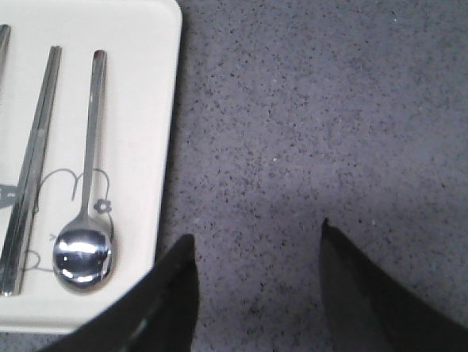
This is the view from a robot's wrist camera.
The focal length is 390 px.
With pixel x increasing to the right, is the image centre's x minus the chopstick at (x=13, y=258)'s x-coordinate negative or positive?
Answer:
positive
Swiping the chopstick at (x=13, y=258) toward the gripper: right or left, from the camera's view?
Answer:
right
